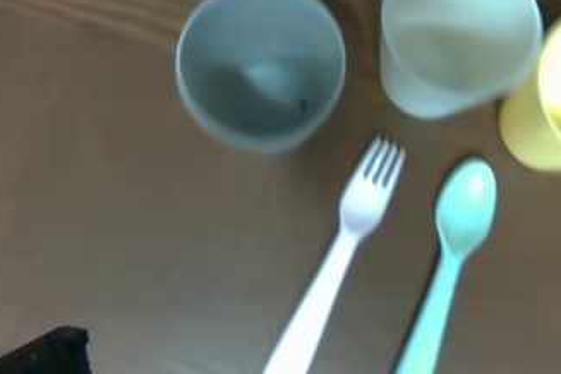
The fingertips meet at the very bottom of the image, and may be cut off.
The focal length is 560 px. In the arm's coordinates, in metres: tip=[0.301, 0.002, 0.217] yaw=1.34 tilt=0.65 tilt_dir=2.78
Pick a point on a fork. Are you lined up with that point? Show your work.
Fork: at (373, 180)
Going straight down, the gripper lands at: (306, 297)
Error right in the picture ~ 0.038 m
Error up in the picture ~ 0.067 m
Picture right, in the arm's axes = (cos(yaw), sin(yaw)) = (cos(1.34), sin(1.34)) = (0.229, 0.973)
Picture up, in the arm's axes = (-sin(yaw), cos(yaw)) = (-0.973, 0.229)
Move = error right * picture right + error up * picture up = 0.038 * (0.229, 0.973) + 0.067 * (-0.973, 0.229) = (-0.056, 0.052) m
Goal = tip + move = (0.301, 0.002) + (-0.056, 0.052) = (0.245, 0.054) m
Distance to move = sqrt((-0.056)**2 + 0.052**2) = 0.076 m
Lined up (within 0.02 m)? 0.076 >= 0.02, so no
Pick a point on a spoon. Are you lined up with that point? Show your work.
Spoon: at (469, 194)
Going straight down, the gripper lands at: (306, 297)
Error right in the picture ~ 0.093 m
Error up in the picture ~ 0.059 m
Picture right, in the arm's axes = (cos(yaw), sin(yaw)) = (cos(1.34), sin(1.34)) = (0.229, 0.973)
Picture up, in the arm's axes = (-sin(yaw), cos(yaw)) = (-0.973, 0.229)
Move = error right * picture right + error up * picture up = 0.093 * (0.229, 0.973) + 0.059 * (-0.973, 0.229) = (-0.036, 0.104) m
Goal = tip + move = (0.301, 0.002) + (-0.036, 0.104) = (0.265, 0.106) m
Distance to move = sqrt((-0.036)**2 + 0.104**2) = 0.110 m
Lined up (within 0.02 m)? 0.110 >= 0.02, so no
